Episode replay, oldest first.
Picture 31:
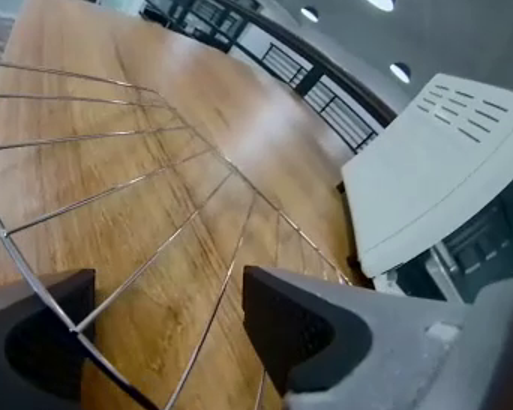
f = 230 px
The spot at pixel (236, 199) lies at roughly 0.220 metres from the camera.
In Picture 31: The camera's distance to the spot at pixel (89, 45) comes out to 0.186 metres.
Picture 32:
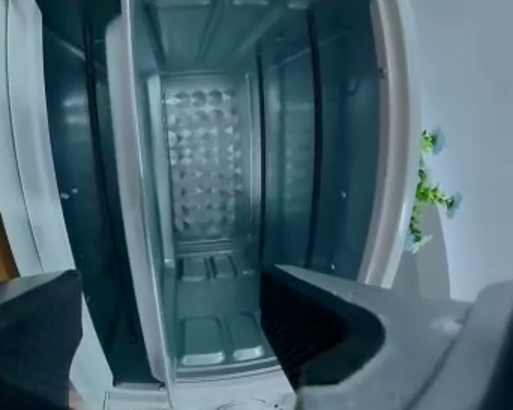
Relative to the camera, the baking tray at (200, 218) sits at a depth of 0.398 metres.
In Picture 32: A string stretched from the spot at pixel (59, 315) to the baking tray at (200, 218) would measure 0.344 metres.
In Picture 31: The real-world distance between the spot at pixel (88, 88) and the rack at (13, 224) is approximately 0.154 metres.
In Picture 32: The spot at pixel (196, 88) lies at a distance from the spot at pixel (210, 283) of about 0.300 metres.
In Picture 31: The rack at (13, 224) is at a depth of 0.074 metres.
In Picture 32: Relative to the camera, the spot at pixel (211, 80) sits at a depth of 0.315 metres.
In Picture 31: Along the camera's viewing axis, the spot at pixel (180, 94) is 0.268 metres out.
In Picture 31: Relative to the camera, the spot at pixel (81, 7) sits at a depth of 0.226 metres.
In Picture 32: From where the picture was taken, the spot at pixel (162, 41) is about 0.166 metres away.
